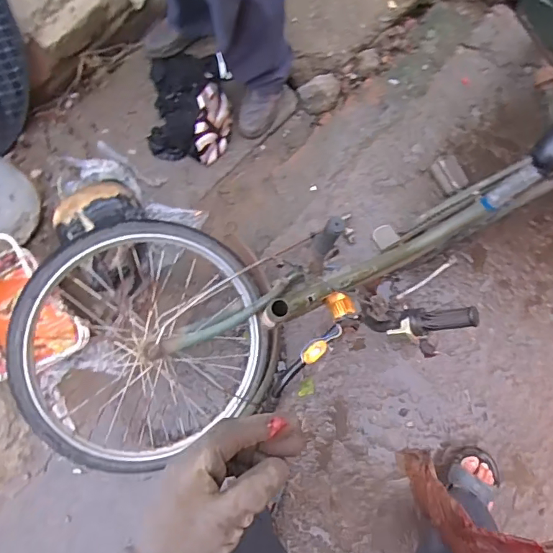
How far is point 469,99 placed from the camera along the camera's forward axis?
134.8 centimetres

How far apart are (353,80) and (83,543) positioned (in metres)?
1.442

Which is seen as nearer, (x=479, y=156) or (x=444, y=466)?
(x=444, y=466)

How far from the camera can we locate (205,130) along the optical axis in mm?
1248

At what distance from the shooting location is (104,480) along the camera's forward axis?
121.8 centimetres

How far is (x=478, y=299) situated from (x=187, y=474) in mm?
1090

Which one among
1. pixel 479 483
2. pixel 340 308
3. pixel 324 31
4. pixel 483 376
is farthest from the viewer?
pixel 324 31

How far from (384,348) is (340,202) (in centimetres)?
40.9

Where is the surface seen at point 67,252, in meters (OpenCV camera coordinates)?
(-0.447, -0.051, 1.019)

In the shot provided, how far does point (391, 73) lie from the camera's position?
1369 millimetres

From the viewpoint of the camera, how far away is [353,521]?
1.179m

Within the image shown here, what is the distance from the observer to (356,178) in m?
1.316

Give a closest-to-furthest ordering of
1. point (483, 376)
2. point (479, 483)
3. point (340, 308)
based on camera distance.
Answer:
1. point (340, 308)
2. point (479, 483)
3. point (483, 376)

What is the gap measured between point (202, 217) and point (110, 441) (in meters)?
0.610

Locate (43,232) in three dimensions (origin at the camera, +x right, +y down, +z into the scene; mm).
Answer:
(-637, -120, 1304)

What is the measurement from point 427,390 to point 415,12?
1.144m

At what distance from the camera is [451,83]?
135.1 cm

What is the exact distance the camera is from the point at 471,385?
1228 mm

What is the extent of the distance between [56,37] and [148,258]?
0.648 m

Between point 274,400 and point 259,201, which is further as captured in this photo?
point 259,201

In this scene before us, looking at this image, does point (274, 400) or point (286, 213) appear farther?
point (286, 213)

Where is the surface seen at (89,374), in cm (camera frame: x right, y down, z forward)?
(-49.8, 26.1, 127.0)

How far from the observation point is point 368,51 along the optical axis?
1383 mm
